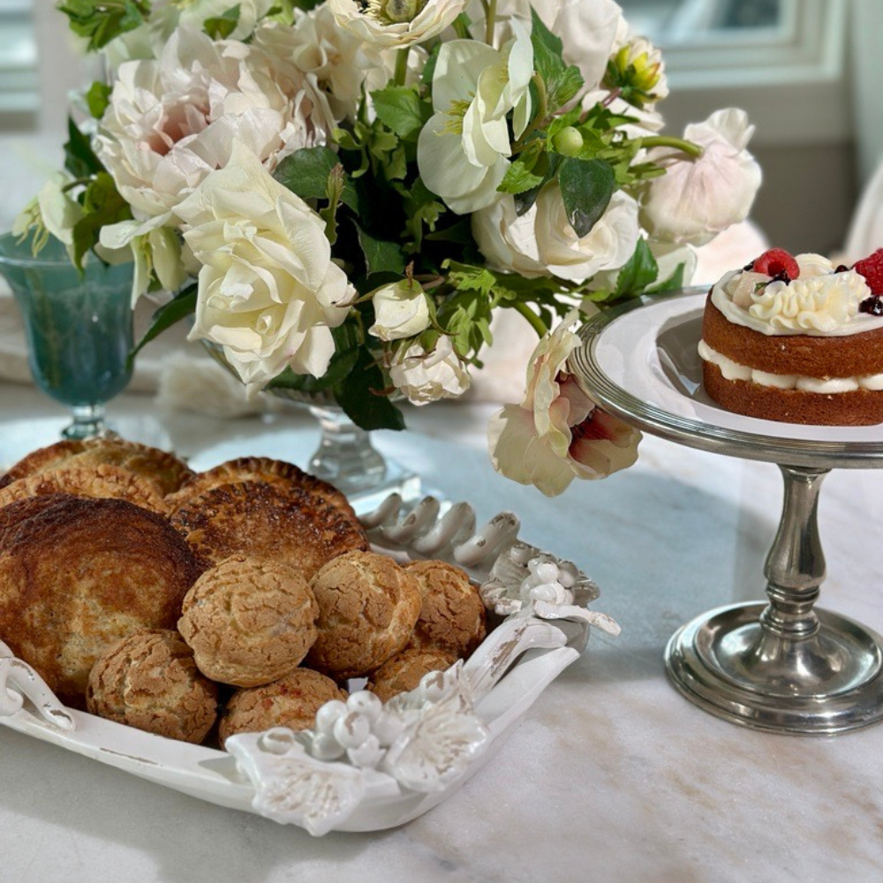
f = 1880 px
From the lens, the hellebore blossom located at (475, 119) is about 38 in away.
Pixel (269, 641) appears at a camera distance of 35 in.
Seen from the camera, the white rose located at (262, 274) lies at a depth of 37 in.
